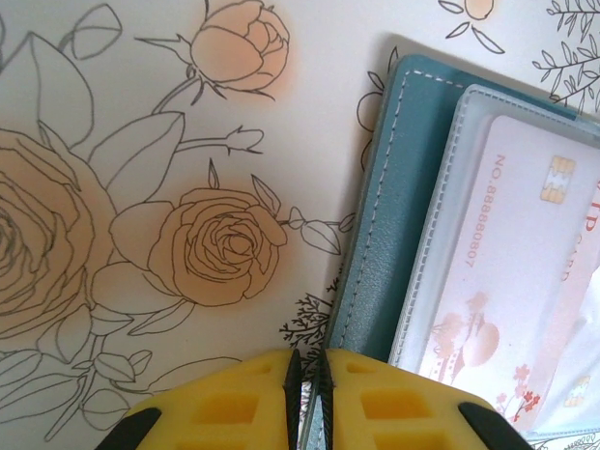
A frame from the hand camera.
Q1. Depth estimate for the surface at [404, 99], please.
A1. roughly 8.3 centimetres

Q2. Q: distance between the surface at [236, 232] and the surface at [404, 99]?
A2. roughly 4.7 centimetres

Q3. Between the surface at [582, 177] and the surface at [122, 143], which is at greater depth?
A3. the surface at [582, 177]

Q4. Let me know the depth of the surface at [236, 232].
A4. roughly 8.0 centimetres

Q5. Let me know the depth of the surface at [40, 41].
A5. roughly 6.1 centimetres

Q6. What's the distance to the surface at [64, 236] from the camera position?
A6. roughly 6.9 centimetres

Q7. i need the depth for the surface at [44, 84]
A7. roughly 6.3 centimetres

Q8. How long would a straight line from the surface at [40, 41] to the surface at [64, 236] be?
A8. roughly 3.3 centimetres

